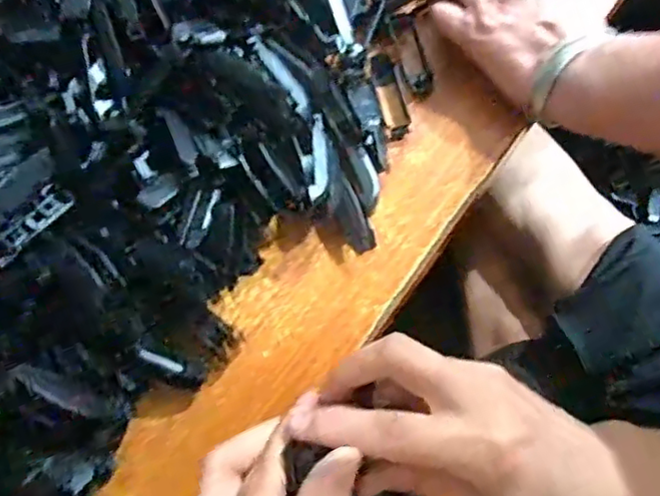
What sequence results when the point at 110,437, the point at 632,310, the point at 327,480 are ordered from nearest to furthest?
the point at 327,480, the point at 110,437, the point at 632,310

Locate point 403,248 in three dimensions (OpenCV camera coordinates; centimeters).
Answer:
(4.6, -0.1, 37.2)

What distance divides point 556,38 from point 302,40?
14.8 centimetres

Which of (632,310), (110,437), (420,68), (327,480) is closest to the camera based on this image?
(327,480)

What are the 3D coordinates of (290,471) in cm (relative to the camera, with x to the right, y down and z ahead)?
(-1.3, 8.6, 26.1)

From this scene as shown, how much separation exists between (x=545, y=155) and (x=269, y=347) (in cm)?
31.9

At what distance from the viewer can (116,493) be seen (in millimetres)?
361

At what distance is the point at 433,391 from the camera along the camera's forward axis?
25.3cm

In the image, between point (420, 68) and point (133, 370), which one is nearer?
point (133, 370)

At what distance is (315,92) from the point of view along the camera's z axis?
0.359m

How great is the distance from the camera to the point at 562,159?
53.8 centimetres

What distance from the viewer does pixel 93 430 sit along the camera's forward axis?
35.2 cm

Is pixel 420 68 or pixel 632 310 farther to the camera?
pixel 632 310

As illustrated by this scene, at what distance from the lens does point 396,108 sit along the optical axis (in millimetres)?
392

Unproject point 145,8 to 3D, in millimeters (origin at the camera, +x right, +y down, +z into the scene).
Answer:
(-98, -133, 350)

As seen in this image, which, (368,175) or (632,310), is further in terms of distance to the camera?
(632,310)

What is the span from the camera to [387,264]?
0.370 metres

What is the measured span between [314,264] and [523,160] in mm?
265

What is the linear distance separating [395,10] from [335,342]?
0.713 feet

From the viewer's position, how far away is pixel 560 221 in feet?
1.660

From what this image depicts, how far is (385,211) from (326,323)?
7.4 centimetres

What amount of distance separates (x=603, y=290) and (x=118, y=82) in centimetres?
36.4

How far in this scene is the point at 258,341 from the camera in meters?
0.368
